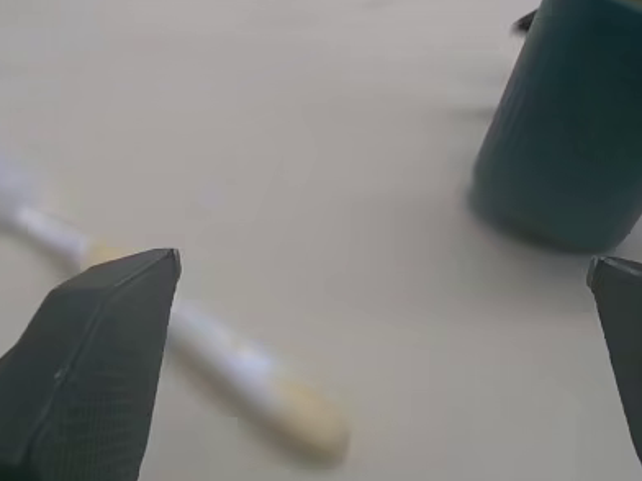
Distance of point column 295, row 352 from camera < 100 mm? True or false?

False.

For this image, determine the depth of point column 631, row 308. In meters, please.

0.086

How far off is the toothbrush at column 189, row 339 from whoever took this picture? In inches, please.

7.2

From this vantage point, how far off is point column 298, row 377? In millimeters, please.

178

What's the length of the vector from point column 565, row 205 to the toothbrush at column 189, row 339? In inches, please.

5.8

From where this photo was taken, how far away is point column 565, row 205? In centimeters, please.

24.1

